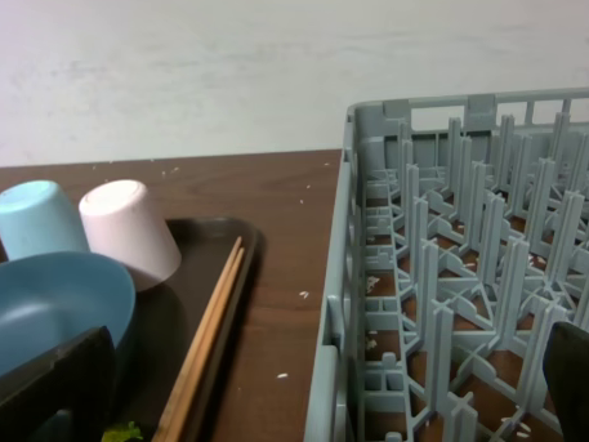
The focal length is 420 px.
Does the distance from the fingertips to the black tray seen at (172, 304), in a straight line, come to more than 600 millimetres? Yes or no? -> no
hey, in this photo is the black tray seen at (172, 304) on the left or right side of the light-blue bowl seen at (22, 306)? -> right
